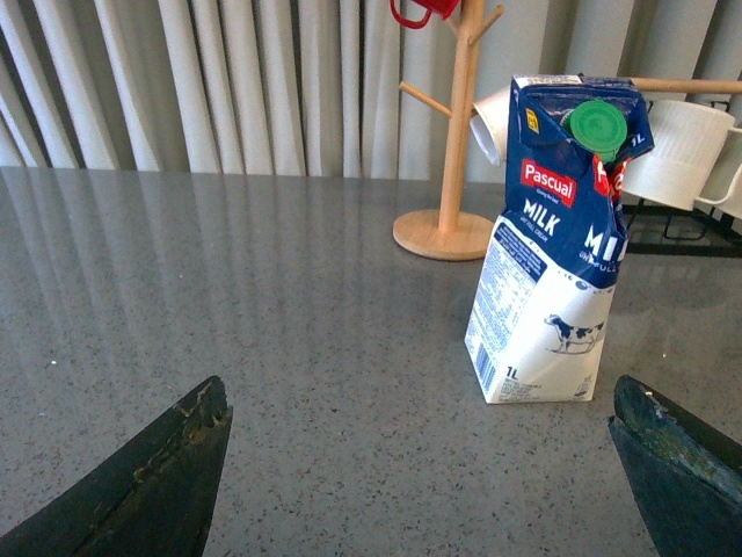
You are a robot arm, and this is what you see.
> For the wooden mug tree at (456, 139) and the milk at (546, 261) to be equally far from the camera by moving only the milk at (546, 261), should the milk at (546, 261) go toward the camera or away from the camera?
Away from the camera
> Taking the top-left corner as the origin, which would have the maximum y pixel coordinate, the milk at (546, 261) or the wooden mug tree at (456, 139)?
The milk
> Which side of the milk at (546, 261) would you tap to send it toward the middle of the picture, left or right?
Right
> Turning the picture 90 degrees anticlockwise into portrait, which half would hold the milk at (546, 261), the top or bottom?
Top
